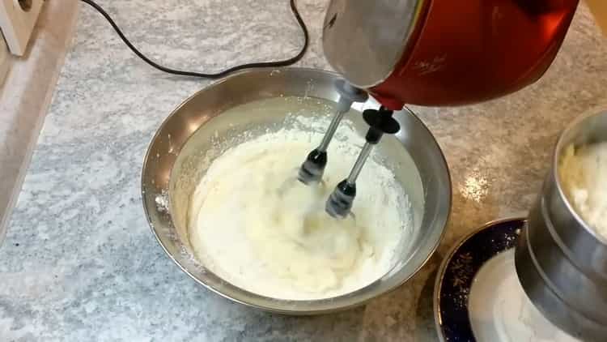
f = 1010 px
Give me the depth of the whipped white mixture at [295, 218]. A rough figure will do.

0.86 m

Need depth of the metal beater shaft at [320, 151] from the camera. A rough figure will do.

0.85 m

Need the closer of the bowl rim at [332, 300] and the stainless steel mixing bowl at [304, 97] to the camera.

The bowl rim

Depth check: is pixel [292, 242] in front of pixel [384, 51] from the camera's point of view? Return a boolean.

False

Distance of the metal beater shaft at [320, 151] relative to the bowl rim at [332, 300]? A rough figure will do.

0.15 m

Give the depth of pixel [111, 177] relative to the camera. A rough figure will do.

0.90 m

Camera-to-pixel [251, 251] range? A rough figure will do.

0.85 m

